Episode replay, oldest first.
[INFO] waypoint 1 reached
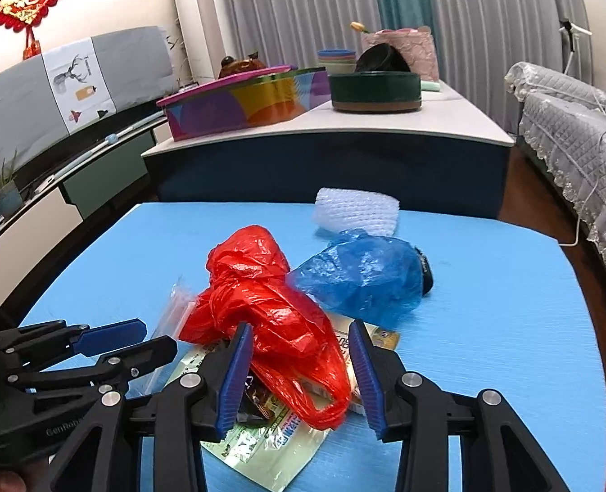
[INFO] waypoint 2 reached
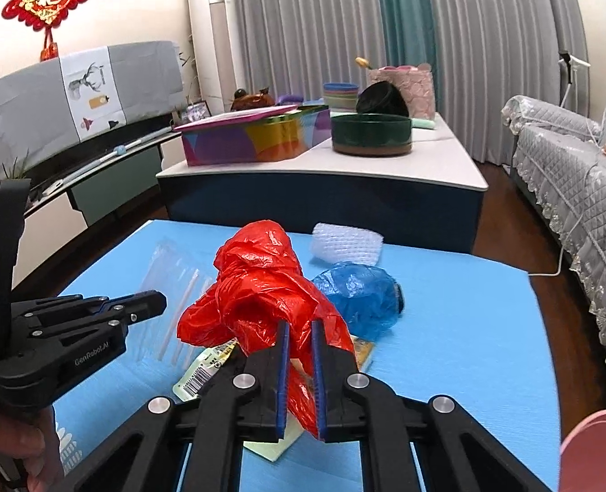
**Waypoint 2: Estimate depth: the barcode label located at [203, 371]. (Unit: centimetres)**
Roughly 21.8 cm.

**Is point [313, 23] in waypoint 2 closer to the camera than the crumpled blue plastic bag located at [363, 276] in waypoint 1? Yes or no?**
No.

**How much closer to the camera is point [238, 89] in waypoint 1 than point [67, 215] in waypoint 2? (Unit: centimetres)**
57.0 cm.

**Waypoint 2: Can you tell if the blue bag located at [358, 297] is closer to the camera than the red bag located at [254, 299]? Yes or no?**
No.

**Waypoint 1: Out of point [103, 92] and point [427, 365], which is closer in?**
Point [427, 365].

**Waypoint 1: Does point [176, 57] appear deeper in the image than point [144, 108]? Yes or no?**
Yes.

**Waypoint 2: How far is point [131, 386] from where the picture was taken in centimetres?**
Roughly 21.4 cm.

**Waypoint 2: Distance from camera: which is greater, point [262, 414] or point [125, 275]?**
Point [125, 275].

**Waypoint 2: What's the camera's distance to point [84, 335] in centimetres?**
Roughly 10.5 cm.

